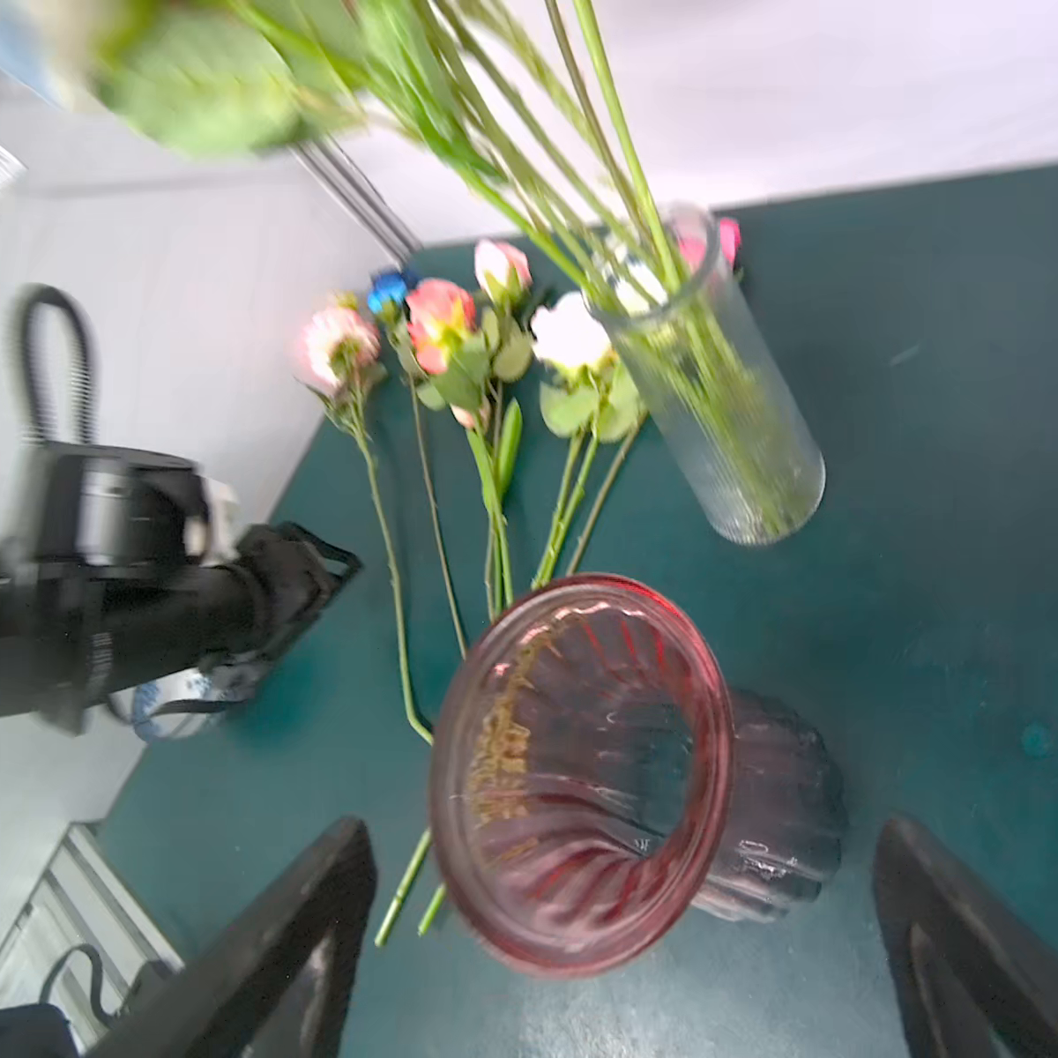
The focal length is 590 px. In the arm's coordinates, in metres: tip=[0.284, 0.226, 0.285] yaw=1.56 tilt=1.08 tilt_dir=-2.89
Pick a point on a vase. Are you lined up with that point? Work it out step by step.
Vase: at (549, 777)
Going straight down, the gripper lands at: (847, 899)
Gap right in the picture ≈ -0.065 m
Gap up in the picture ≈ 0.028 m
Picture right, in the arm's axes = (cos(yaw), sin(yaw)) = (cos(1.56), sin(1.56)) = (0.011, 1.000)
Picture up, in the arm's axes = (-sin(yaw), cos(yaw)) = (-1.000, 0.011)
Move = gap right · picture right + gap up · picture up = -0.065 · (0.011, 1.000) + 0.028 · (-1.000, 0.011) = (-0.029, -0.065) m
New position = tip + move = (0.284, 0.226) + (-0.029, -0.065) = (0.255, 0.161) m
Length of the move = √((-0.029)² + (-0.065)²) = 0.071 m
Lined up (within 0.02 m)? 0.071 ≥ 0.02, so no
